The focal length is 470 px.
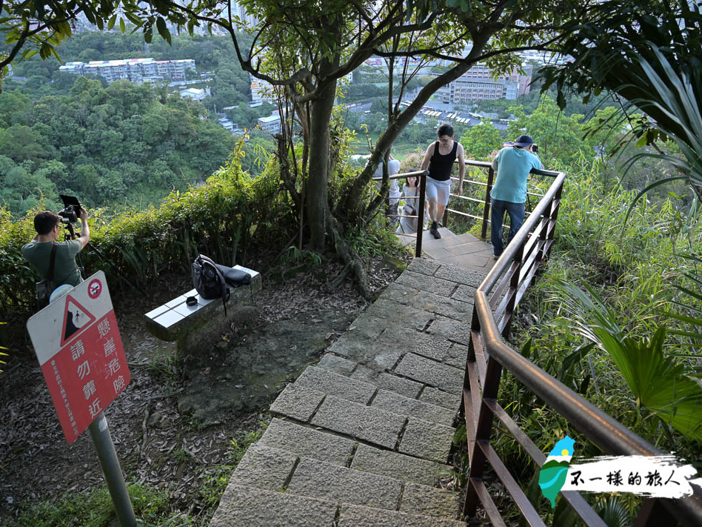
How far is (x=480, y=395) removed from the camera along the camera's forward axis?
2210mm

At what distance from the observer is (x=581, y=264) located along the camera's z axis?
523cm

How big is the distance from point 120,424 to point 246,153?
3.57 meters

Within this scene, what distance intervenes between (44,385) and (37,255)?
1.25 m

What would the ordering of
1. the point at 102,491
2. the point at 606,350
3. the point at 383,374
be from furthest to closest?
the point at 383,374 > the point at 102,491 > the point at 606,350

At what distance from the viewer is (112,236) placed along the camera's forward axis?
4914 millimetres

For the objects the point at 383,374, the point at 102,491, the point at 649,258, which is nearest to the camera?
the point at 102,491

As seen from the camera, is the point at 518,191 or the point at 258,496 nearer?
the point at 258,496

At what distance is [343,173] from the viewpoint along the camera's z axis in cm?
592

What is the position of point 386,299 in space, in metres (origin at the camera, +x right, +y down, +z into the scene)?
(0.36, 0.36, 4.70)

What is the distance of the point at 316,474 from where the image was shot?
2535mm

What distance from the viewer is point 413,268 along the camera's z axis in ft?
17.6

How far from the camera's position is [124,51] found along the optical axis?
16.1 metres

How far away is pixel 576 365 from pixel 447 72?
3264mm

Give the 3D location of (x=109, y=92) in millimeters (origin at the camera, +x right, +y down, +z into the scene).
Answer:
(-6299, -4466, 12252)

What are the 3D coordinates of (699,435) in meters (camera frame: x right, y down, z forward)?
(1.35, 0.67, 1.85)

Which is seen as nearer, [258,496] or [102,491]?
[258,496]

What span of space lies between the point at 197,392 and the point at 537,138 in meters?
17.9

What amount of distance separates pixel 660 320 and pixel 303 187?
12.1 feet

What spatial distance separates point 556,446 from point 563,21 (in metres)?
3.83

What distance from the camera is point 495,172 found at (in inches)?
242

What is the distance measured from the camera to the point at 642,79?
2.58 metres

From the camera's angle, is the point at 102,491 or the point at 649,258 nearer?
the point at 102,491
